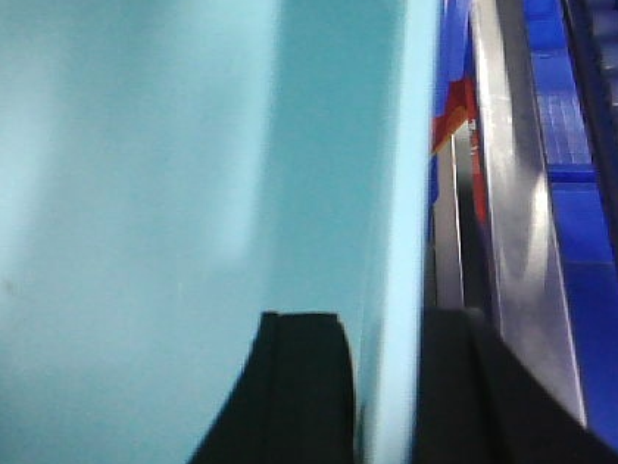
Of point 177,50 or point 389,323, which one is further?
point 177,50

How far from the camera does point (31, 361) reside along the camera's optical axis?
215 millimetres

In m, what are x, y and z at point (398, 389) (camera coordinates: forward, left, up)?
(0.089, -0.011, -0.019)

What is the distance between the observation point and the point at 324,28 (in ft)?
0.733

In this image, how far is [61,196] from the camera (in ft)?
0.725

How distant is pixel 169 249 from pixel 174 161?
0.085 ft

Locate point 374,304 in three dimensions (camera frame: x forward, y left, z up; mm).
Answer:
(108, -10, -11)

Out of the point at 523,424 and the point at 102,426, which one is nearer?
the point at 523,424

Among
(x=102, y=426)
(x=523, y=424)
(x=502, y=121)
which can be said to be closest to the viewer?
(x=523, y=424)

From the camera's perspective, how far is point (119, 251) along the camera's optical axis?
0.218 metres

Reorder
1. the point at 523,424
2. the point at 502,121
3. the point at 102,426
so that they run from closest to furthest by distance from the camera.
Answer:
the point at 523,424 → the point at 102,426 → the point at 502,121

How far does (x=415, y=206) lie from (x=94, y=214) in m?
0.137

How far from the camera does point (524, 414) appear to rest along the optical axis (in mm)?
83

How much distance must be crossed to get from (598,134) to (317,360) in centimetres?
40.6

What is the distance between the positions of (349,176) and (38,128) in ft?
0.302

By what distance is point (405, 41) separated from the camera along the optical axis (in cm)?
11.5

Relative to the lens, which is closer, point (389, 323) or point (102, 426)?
point (389, 323)

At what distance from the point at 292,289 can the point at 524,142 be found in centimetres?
28.2

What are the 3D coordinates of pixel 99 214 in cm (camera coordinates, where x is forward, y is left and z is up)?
(22.0, 6.1, 0.6)

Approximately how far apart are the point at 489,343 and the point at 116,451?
139mm

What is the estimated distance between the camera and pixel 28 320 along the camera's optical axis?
21.8 centimetres

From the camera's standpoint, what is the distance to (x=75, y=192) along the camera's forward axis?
22.1 cm

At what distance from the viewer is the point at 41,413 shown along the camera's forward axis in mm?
211
